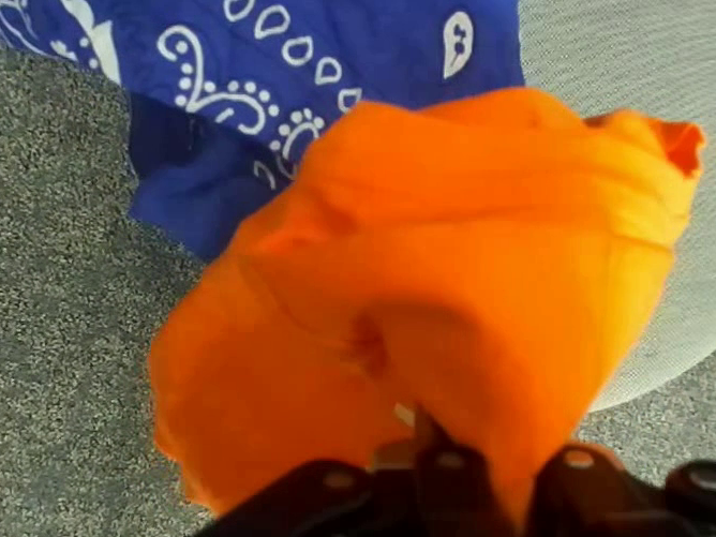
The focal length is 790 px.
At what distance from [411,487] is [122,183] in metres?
0.949

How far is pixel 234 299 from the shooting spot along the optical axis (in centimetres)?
15.9

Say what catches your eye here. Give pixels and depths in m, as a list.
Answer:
- cloth (451, 251): 0.131 m

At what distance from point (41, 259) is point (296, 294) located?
922mm

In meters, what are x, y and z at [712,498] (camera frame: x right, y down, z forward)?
(0.053, 0.034, 0.117)

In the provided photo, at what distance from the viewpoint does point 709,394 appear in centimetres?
129.8

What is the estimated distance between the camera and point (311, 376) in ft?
0.503

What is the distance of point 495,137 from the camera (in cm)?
14.0

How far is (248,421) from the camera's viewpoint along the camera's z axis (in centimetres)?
15.8

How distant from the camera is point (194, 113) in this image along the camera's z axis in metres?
0.201

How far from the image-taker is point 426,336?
132mm

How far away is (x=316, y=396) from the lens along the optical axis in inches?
6.02

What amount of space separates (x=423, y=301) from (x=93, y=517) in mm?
1013

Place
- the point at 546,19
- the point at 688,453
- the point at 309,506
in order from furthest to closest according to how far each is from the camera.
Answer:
the point at 688,453 → the point at 546,19 → the point at 309,506

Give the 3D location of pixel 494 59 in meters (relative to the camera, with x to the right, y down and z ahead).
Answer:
(0.040, -0.062, 0.239)

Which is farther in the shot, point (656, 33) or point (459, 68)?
point (656, 33)

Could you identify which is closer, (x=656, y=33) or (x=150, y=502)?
(x=656, y=33)

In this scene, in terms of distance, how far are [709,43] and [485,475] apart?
25.77 inches
